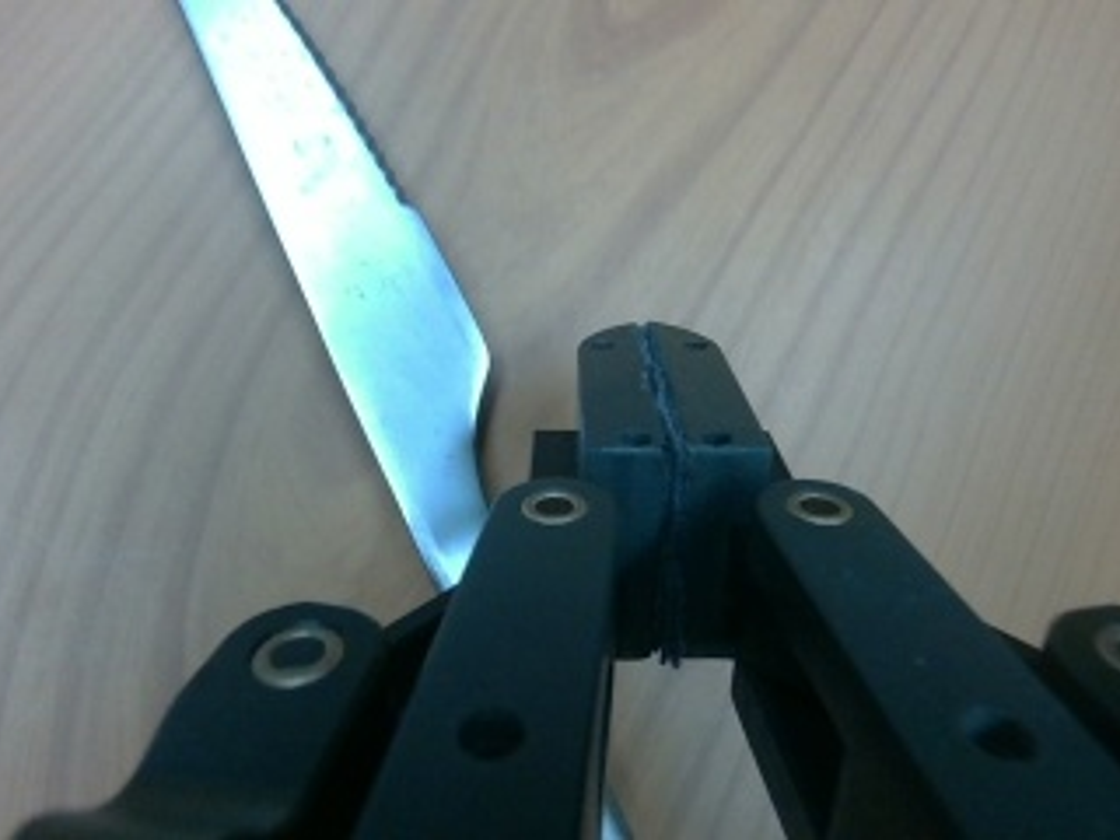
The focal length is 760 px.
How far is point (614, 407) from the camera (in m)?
0.09
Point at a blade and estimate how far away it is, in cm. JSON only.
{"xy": [355, 264], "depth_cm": 11.7}
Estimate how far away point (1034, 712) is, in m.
0.05
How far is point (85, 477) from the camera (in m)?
0.11
